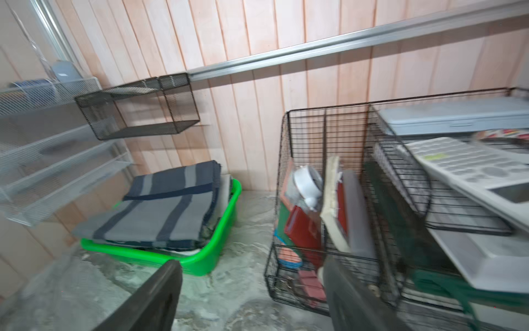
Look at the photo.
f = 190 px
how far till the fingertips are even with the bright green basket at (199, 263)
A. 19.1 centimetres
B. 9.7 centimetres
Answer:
A
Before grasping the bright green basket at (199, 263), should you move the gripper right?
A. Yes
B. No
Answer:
B
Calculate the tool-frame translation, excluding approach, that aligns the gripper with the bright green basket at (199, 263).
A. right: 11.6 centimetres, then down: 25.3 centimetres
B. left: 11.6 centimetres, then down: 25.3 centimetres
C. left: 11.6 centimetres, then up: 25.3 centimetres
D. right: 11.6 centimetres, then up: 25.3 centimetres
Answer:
B
